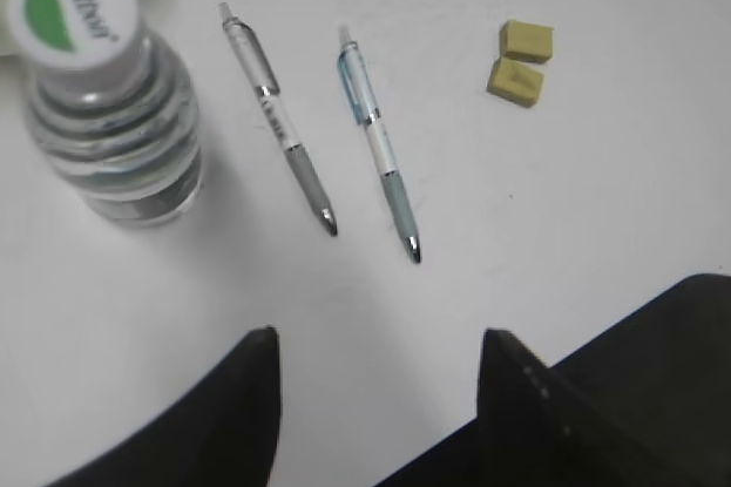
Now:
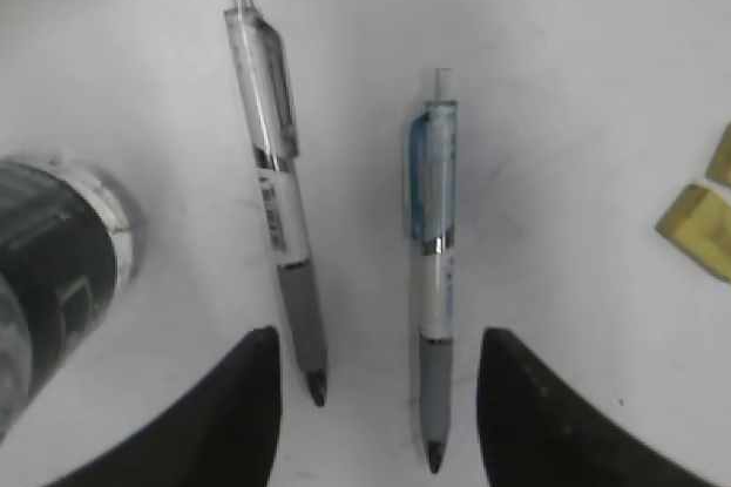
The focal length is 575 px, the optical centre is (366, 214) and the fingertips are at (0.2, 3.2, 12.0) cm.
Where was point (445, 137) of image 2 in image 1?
[355, 58]
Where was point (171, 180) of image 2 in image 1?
[211, 120]
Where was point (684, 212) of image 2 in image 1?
[495, 72]
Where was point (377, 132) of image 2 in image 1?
[320, 73]
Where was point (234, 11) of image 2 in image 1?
[227, 21]
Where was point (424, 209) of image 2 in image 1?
[358, 103]
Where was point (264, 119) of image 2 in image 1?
[256, 68]
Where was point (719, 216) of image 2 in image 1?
[513, 67]
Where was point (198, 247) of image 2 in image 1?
[236, 157]
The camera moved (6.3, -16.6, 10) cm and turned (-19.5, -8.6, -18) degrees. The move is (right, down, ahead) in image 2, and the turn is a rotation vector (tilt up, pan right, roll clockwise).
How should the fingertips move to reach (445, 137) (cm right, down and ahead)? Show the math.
In image 1: (355, 58)
Lens distortion: small
Without the rotation = (355, 58) rotated by (19.5, 8.6, 18) degrees = (540, -165)
Disparity in y = -165 − 137 = -302 px
Pixels from centre = -165 − 214 = -379 px
Depth = (focal length × move down − pixels from centre × move ahead) ÷ disparity = (575 × (-16.6) − (-379) × 10) ÷ (-302) = (-9545 − (-3790)) ÷ (-302) = -5755 ÷ (-302) = 19.1 cm
Right of the camera = (x − centre x) × depth ÷ focal length = (445 − 366) × 19.1 ÷ 575 = 2.6 cm
Down from the camera = (y − centre y) × depth ÷ focal length = (137 − 214) × 19.1 ÷ 575 = -2.6 cm
Offset = (right, down, depth) − fingertips = (2.6, -2.6, 19.1) − (0.2, 3.2, 12.0) = (2.4, -5.8, 7.1) cm
Between the fingers? no
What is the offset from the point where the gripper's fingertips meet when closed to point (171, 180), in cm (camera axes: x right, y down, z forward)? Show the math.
In image 1: (211, 120)
Lens distortion: small
Without the rotation = (211, 120) rotated by (19.5, 8.6, 18) degrees = (359, -130)
Disparity in y = -130 − 180 = -310 px
Pixels from centre = -130 − 214 = -344 px
Depth = (focal length × move down − pixels from centre × move ahead) ÷ disparity = (575 × (-16.6) − (-344) × 10) ÷ (-310) = (-9545 − (-3440)) ÷ (-310) = -6105 ÷ (-310) = 19.7 cm
Right of the camera = (x − centre x) × depth ÷ focal length = (171 − 366) × 19.7 ÷ 575 = -6.7 cm
Down from the camera = (y − centre y) × depth ÷ focal length = (180 − 214) × 19.7 ÷ 575 = -1.2 cm
Offset = (right, down, depth) − fingertips = (-6.7, -1.2, 19.7) − (0.2, 3.2, 12.0) = (-6.9, -4.4, 7.7) cm
Between the fingers? no
